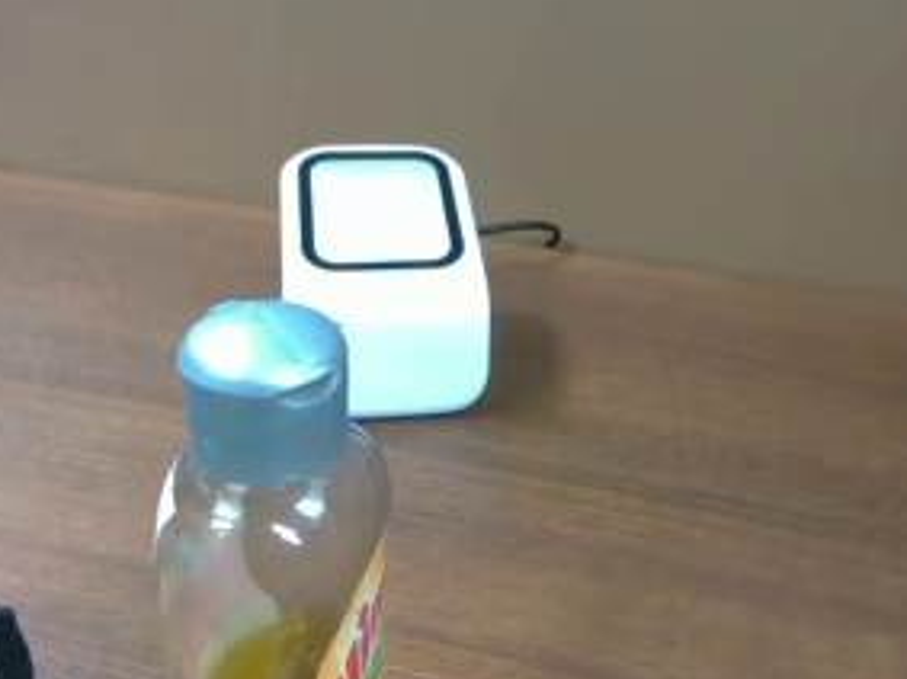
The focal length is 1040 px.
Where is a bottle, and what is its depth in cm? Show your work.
Pixel: (280, 498)
Opposite edges: (162, 589), (380, 584)
Apparent size = √((380 − 162)² + (589 − 584)²) = 218 px
Actual size ≈ 4.2 cm
Depth = focal length × actual size / apparent size = 1040 × 4.2 / 218 = 20.0 cm
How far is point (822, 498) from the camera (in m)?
0.431
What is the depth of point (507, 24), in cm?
59.8
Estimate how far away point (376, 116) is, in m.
0.641
